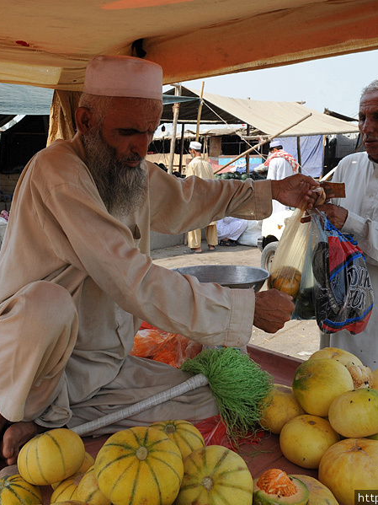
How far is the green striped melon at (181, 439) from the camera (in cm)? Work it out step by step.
Edges: (156, 422), (189, 454)
True span ≈ 16.6 cm
Span in pixels = sqrt((189 - 156)^2 + (454 - 422)^2) = 46 px
Focal length ≈ 470 px
Depth = focal length * true span / span in pixels = 470 * 16.6 / 46 = 169.6 cm
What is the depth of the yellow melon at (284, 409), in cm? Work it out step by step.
Edges: (260, 423), (294, 395)
True span ≈ 19.4 cm
Span in pixels = sqrt((294 - 260)^2 + (423 - 395)^2) = 44 px
Depth = focal length * true span / span in pixels = 470 * 19.4 / 44 = 207.2 cm
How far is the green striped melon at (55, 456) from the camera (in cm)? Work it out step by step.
Edges: (17, 457), (85, 456)
True span ≈ 23.4 cm
Span in pixels = sqrt((85 - 17)^2 + (457 - 456)^2) = 68 px
Depth = focal length * true span / span in pixels = 470 * 23.4 / 68 = 161.7 cm
